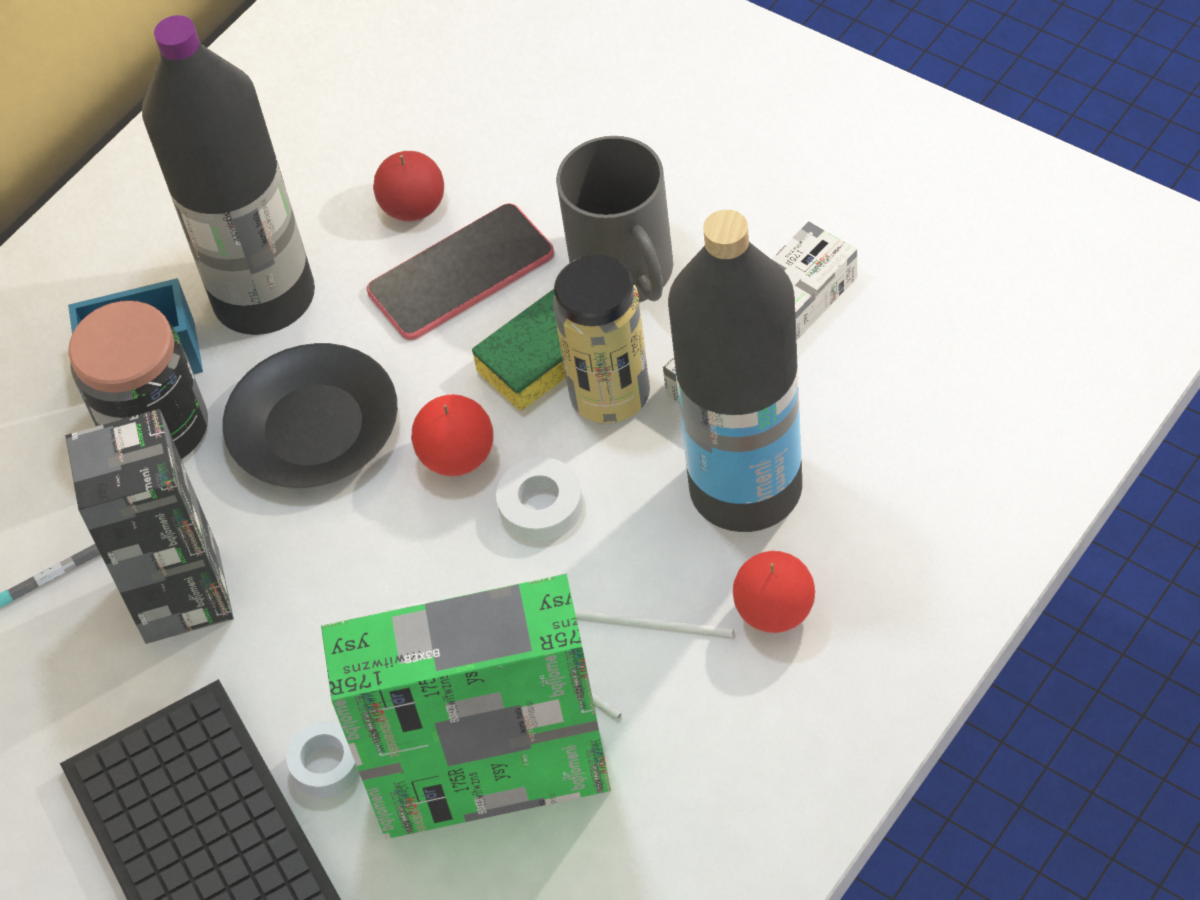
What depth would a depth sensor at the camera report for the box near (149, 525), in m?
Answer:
about 1.70 metres
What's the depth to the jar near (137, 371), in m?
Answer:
about 1.81 metres
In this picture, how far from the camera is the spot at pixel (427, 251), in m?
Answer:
about 2.00 metres
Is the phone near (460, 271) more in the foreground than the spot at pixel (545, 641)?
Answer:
nope
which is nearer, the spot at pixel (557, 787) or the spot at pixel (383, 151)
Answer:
the spot at pixel (557, 787)
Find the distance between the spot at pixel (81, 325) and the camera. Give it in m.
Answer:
about 1.84 metres
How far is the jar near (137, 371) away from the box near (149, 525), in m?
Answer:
about 0.17 metres
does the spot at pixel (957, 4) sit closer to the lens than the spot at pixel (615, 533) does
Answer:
nope
